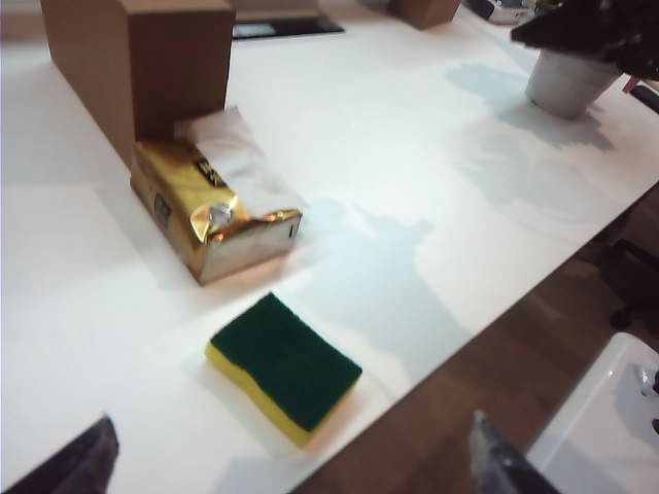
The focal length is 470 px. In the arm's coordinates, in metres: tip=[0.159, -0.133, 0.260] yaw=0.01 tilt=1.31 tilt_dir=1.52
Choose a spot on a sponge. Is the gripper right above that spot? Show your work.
Sponge: at (284, 365)
Going straight down, the gripper lands: below the image
Offset right in the image ~ 0.019 m
Offset up in the image ~ 0.149 m
Image right, in the arm's axes = (cos(yaw), sin(yaw)) = (cos(0.01), sin(0.01)) = (1.000, 0.010)
Image up, in the arm's axes = (-sin(yaw), cos(yaw)) = (-0.010, 1.000)
Move = offset right * image right + offset up * image up = 0.019 * (1.000, 0.010) + 0.149 * (-0.010, 1.000) = (0.018, 0.149) m
Target = tip + move = (0.159, -0.133) + (0.018, 0.149) = (0.177, 0.016) m
Distance to move = sqrt(0.018**2 + 0.149**2) = 0.150 m
Lined up (within 0.02 m)? 0.150 >= 0.02, so no
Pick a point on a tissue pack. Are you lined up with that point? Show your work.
Tissue pack: at (210, 206)
Going straight down, the gripper lands: below the image
Offset right in the image ~ -0.060 m
Offset up in the image ~ 0.263 m
Image right, in the arm's axes = (cos(yaw), sin(yaw)) = (cos(0.01), sin(0.01)) = (1.000, 0.010)
Image up, in the arm's axes = (-sin(yaw), cos(yaw)) = (-0.010, 1.000)
Move = offset right * image right + offset up * image up = -0.060 * (1.000, 0.010) + 0.263 * (-0.010, 1.000) = (-0.063, 0.262) m
Target = tip + move = (0.159, -0.133) + (-0.063, 0.262) = (0.096, 0.129) m
Distance to move = sqrt((-0.063)**2 + 0.262**2) = 0.269 m
Lined up (within 0.02 m)? 0.269 >= 0.02, so no
